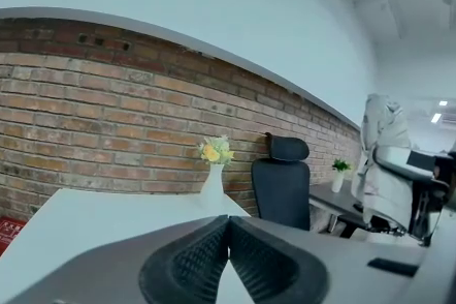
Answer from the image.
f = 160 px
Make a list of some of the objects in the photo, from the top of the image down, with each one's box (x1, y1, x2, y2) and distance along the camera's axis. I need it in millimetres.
- black office chair: [252, 133, 311, 231], 842 mm
- green potted plant: [331, 158, 352, 193], 1109 mm
- white flower vase: [200, 163, 224, 208], 637 mm
- white flower vase: [331, 170, 345, 193], 1135 mm

